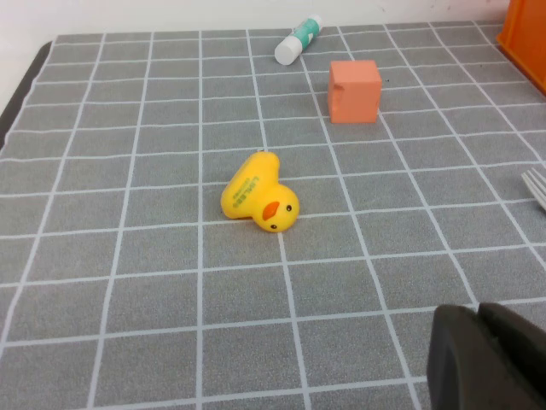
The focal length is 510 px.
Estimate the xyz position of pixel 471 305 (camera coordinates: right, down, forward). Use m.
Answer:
(0.108, 0.049, 0.279)

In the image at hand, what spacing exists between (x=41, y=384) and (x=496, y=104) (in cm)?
39.6

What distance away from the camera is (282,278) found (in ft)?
0.96

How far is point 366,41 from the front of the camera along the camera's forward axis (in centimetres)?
53.7

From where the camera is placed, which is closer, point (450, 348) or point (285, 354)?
point (450, 348)

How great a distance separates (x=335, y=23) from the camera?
0.57 meters

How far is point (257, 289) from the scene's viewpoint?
11.30 inches

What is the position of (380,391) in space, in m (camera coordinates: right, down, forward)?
(0.051, 0.083, 0.241)

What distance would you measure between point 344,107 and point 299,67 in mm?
106

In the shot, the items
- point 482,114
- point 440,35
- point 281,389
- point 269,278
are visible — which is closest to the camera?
point 281,389

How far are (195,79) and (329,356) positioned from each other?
30.9 cm

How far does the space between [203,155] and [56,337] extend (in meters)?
0.17

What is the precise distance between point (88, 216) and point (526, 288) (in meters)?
0.27

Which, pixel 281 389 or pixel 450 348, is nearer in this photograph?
pixel 450 348

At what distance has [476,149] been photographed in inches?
15.33

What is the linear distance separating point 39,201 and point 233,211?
0.13m

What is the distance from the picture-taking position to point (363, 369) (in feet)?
0.82

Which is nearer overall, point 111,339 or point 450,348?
point 450,348

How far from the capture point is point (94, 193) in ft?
1.15

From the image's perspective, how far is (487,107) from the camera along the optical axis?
1.427 ft

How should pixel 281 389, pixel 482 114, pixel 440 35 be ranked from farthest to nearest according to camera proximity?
pixel 440 35
pixel 482 114
pixel 281 389

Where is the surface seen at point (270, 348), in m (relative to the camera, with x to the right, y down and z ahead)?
(0.000, 0.068, 0.259)

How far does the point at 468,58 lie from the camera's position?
1.658 ft
